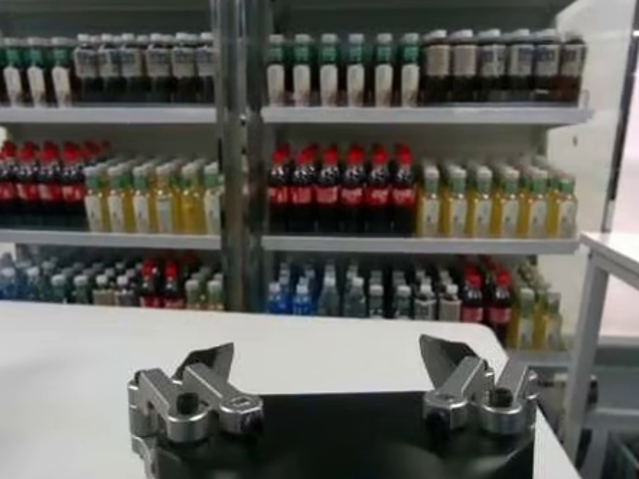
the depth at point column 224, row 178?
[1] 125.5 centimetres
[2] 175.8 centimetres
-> 1
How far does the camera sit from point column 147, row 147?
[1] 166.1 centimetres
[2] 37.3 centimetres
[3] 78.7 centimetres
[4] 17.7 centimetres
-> 1
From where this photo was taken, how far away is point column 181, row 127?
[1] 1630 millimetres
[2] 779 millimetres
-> 1
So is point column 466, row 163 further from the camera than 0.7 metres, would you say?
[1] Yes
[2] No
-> 1
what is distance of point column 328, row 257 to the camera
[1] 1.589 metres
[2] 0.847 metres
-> 1
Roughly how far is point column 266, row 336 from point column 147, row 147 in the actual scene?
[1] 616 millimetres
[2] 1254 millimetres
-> 2
